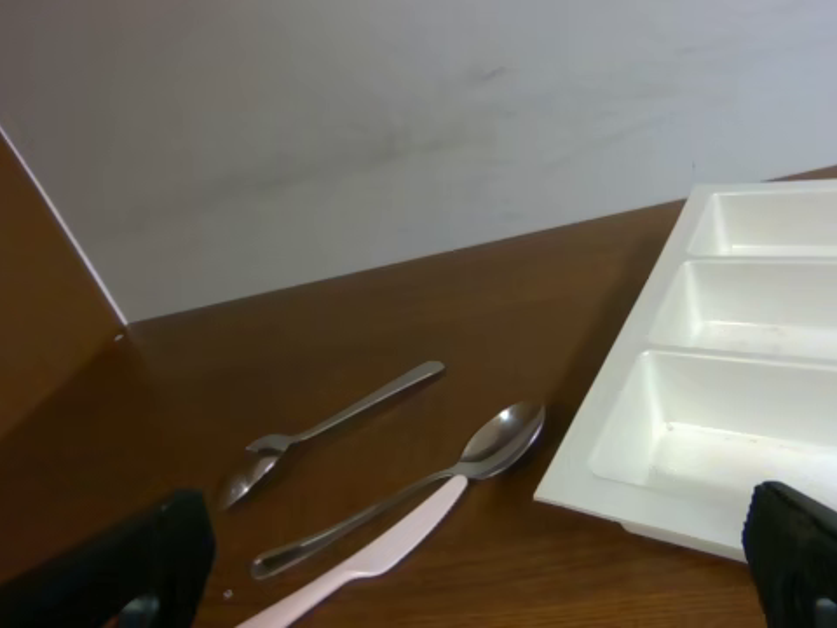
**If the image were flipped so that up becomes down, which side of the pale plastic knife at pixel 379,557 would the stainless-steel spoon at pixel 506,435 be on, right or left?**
right

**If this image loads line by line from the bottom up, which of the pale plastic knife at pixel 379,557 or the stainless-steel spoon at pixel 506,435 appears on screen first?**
the pale plastic knife

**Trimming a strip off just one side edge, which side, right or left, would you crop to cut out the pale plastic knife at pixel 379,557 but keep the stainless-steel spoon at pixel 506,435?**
left

